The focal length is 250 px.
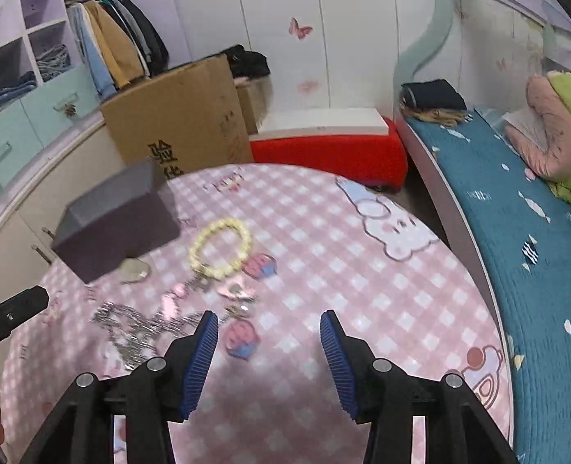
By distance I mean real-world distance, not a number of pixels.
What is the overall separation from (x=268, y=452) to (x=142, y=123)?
0.962 m

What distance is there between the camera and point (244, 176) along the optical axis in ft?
1.054

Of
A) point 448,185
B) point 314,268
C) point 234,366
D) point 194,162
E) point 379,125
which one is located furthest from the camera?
point 379,125

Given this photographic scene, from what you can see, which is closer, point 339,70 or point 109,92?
point 109,92

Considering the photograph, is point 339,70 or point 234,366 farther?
point 339,70

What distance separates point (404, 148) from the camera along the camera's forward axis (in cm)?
113.5

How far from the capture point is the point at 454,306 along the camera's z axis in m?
0.160

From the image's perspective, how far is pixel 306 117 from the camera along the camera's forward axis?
125.0 centimetres

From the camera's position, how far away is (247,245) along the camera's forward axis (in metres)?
0.227

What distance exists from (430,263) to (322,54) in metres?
1.352

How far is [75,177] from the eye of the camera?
2.133 feet

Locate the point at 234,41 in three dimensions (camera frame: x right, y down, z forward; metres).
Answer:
(-0.256, -1.051, 1.083)

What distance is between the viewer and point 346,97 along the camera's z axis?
1282mm

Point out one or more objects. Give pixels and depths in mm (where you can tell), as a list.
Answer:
- tin [117, 223]: 212 mm
- pink charms [233, 289]: 203 mm
- blue sheet [516, 232]

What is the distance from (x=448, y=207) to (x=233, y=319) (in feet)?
2.717

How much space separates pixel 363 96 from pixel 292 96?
40.9 centimetres

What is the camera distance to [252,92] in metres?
1.086

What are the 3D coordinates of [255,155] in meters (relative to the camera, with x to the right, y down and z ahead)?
(-0.148, -0.384, 1.233)
